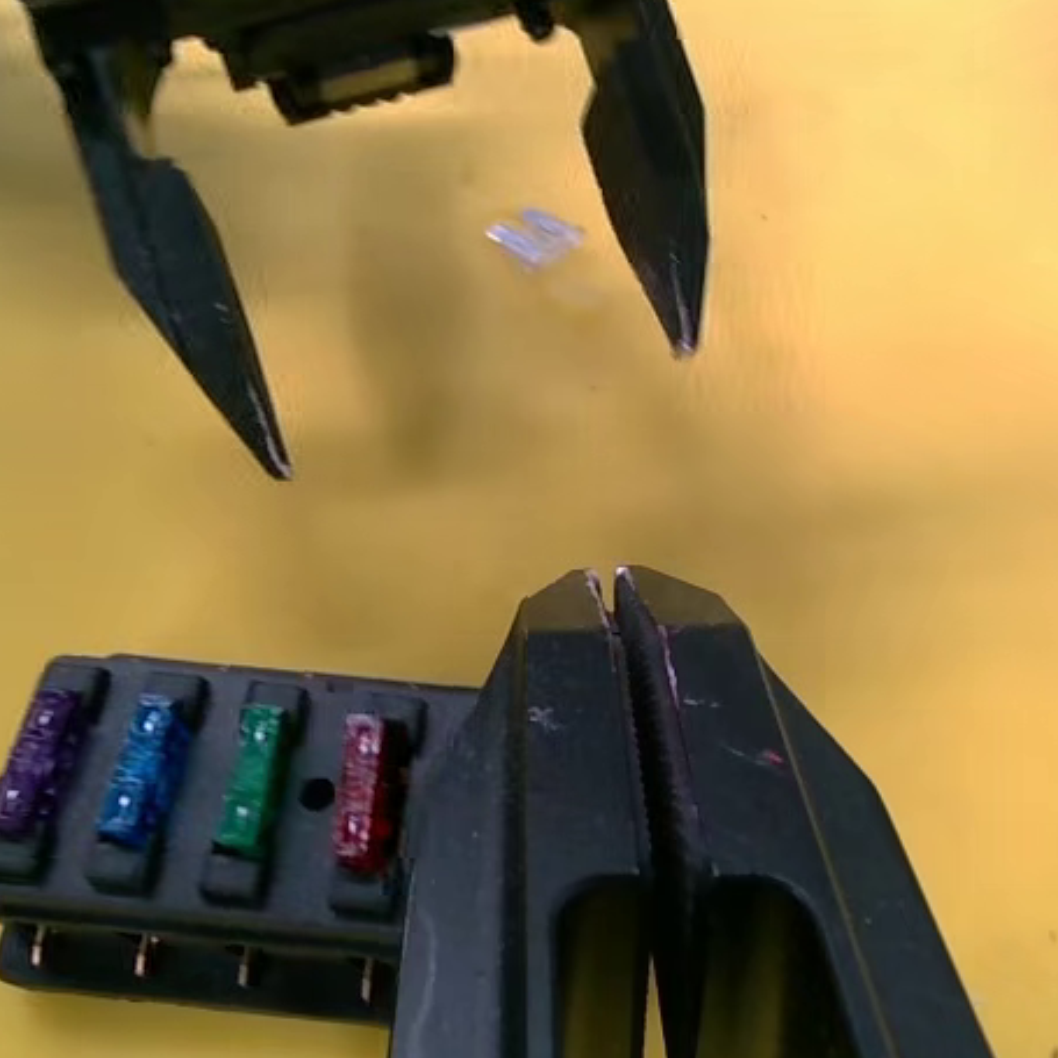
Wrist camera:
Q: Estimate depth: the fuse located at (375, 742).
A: Around 129 mm.
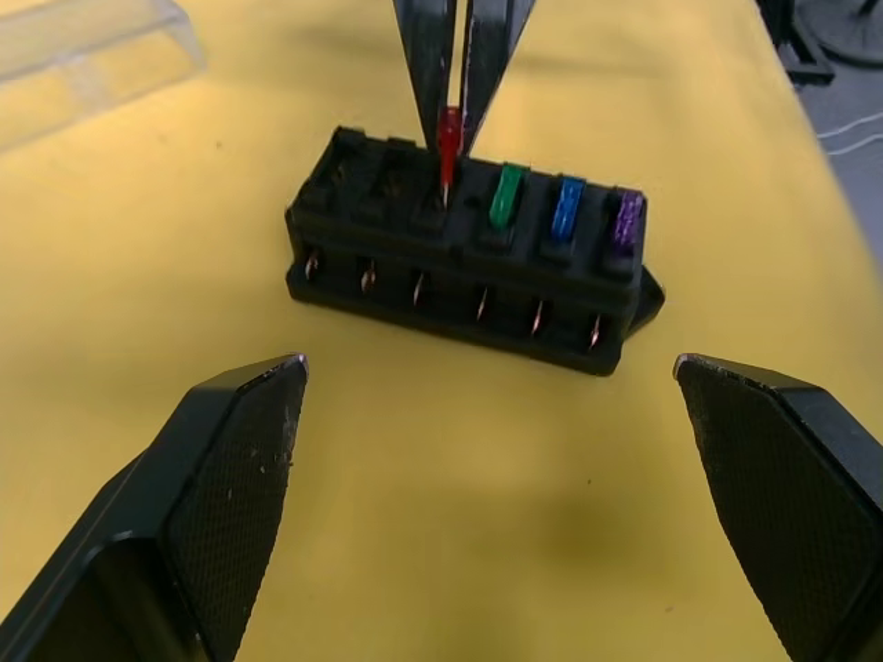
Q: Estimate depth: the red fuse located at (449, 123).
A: Around 132 mm.
